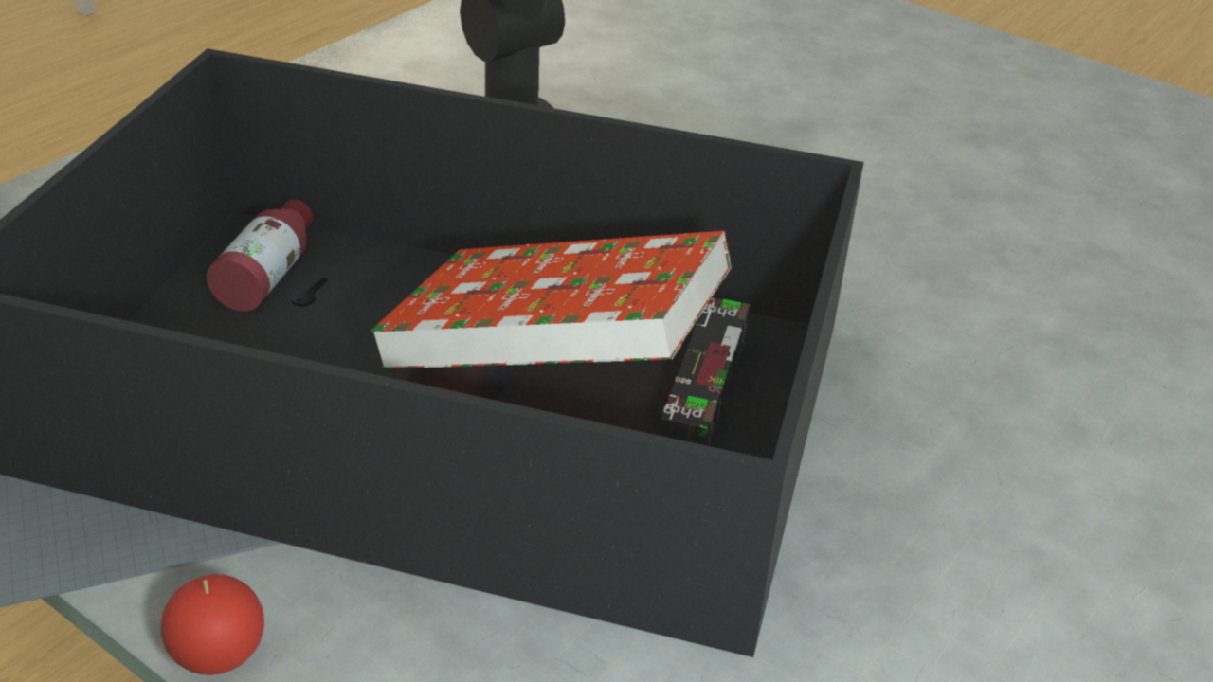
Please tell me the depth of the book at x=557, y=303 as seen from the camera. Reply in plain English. Somewhere near 0.99 metres.
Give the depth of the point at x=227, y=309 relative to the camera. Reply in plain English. About 1.21 metres from the camera.
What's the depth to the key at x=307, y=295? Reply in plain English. Roughly 1.23 metres.
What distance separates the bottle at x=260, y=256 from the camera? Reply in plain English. It's roughly 1.20 metres from the lens.
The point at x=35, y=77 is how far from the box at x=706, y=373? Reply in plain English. That's roughly 2.92 metres.
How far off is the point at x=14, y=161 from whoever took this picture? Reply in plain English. Approximately 3.15 metres.
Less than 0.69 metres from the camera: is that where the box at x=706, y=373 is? no
